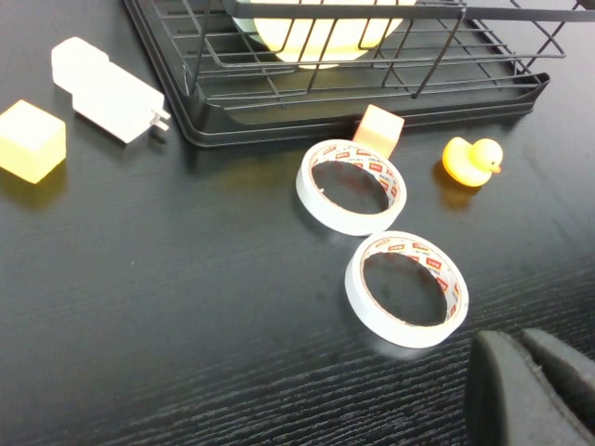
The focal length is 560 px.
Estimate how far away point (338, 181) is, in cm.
49.8
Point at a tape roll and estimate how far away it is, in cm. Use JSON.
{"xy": [395, 330], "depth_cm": 39.5}
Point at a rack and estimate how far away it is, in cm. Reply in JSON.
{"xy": [219, 84], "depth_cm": 52.5}
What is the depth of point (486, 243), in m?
0.50
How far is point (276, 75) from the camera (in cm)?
55.4
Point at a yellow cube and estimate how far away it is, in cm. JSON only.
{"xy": [32, 134], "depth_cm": 39.5}
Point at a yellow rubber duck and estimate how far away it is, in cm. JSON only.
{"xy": [471, 163], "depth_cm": 53.1}
